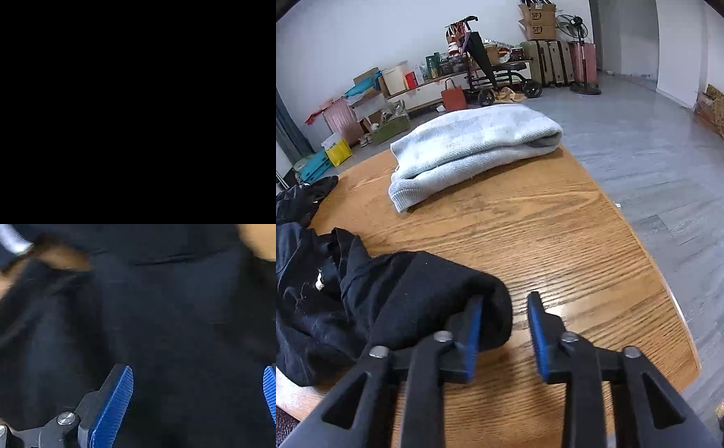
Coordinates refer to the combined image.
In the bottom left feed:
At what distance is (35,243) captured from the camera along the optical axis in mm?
276

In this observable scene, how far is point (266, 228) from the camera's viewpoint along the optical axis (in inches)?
14.03

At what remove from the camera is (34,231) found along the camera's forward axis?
0.272 meters

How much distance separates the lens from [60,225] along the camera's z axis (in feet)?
0.823

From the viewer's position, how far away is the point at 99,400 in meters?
0.088

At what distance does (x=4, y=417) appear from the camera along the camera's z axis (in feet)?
0.555

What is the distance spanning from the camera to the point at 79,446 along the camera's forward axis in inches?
2.85

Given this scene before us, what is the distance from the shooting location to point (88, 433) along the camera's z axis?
7.3 centimetres
